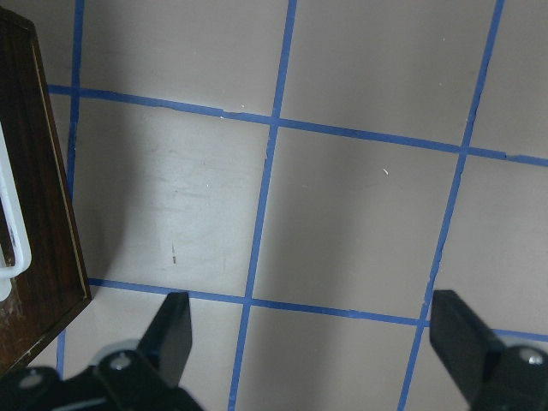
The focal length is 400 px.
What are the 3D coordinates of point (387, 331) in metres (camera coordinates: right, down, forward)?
(0.144, 0.173, 0.541)

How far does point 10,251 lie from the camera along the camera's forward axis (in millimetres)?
365

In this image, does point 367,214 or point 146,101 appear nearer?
point 146,101

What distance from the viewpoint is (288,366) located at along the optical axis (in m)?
0.546

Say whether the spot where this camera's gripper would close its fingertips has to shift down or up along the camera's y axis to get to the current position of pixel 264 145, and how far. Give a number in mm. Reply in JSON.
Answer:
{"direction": "up", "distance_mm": 109}

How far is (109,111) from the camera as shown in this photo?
1.536ft

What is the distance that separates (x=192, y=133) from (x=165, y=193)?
81 mm

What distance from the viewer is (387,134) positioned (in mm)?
486

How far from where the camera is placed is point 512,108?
0.487m

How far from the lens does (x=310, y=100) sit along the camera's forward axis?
47.5 cm

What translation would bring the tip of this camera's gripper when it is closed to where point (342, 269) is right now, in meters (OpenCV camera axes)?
(0.068, 0.046, 0.361)

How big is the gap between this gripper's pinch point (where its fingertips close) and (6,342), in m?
0.322

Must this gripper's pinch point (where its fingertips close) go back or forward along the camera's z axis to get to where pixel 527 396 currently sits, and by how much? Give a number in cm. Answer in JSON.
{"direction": "back", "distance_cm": 7.7}

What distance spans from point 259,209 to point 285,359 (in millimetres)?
211

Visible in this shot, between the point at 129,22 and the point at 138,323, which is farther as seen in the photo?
the point at 138,323

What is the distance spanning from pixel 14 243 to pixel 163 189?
7.14 inches

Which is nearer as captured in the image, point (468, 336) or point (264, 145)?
point (468, 336)

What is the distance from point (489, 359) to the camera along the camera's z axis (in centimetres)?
10.7

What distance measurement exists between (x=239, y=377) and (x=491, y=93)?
1.599ft

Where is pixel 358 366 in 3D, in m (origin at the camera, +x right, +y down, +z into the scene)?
(0.106, 0.224, 0.550)

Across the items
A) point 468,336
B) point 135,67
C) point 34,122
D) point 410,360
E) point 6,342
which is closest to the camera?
point 468,336

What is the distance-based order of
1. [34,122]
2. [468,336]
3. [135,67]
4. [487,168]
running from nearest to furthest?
1. [468,336]
2. [34,122]
3. [135,67]
4. [487,168]

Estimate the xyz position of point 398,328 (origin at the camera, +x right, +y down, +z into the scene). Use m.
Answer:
(0.159, 0.168, 0.541)

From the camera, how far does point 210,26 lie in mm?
455

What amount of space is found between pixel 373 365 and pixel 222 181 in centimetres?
32.4

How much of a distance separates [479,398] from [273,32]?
0.449 m

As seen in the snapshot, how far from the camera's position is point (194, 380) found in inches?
21.47
